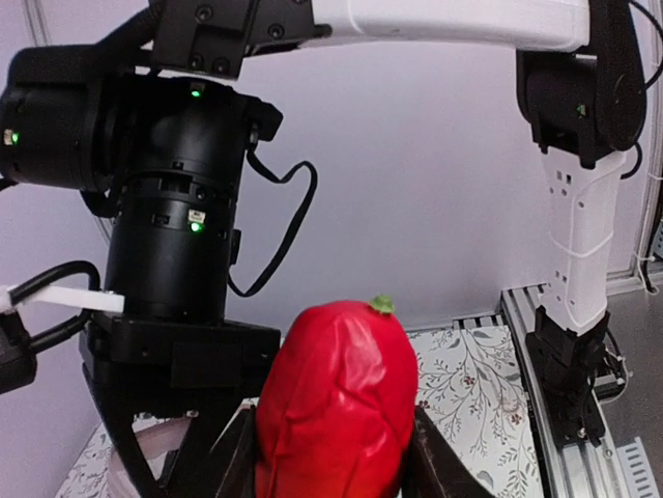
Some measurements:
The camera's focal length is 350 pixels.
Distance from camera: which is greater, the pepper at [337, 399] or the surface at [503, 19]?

the surface at [503, 19]

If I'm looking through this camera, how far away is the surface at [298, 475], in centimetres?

I'd say 6.8 cm.

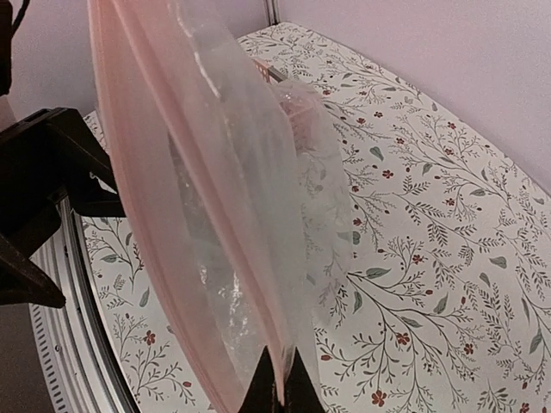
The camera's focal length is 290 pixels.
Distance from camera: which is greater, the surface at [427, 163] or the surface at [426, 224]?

the surface at [427, 163]

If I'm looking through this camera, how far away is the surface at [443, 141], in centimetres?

I'd say 45.3 cm.

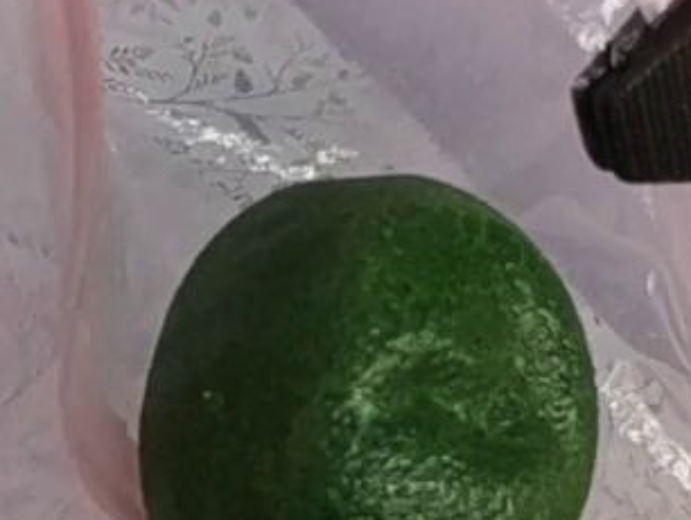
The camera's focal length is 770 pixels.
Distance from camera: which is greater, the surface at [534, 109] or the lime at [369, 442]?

the surface at [534, 109]

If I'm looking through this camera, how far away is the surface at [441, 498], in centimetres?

I'd say 8.2 cm.

